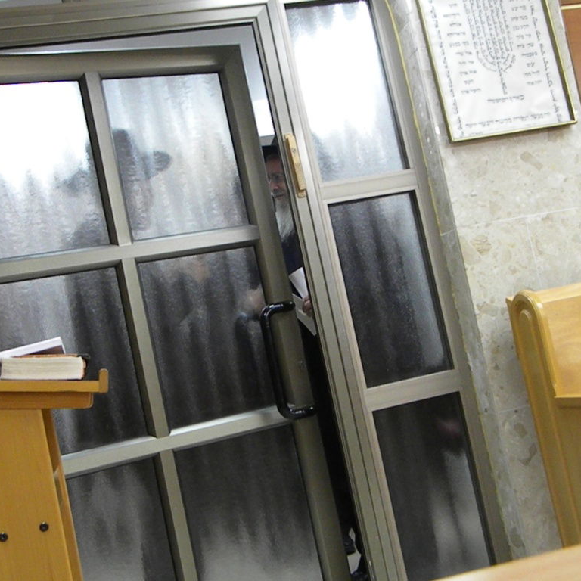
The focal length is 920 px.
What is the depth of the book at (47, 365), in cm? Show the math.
Opposite edges: (0, 367), (86, 367)
True span ≈ 15.1 cm
Span in the image = 86 - 0 = 86 px
Distance from the camera = focal length * true span / span in the image = 920 * 15.1 / 86 = 161.5 cm
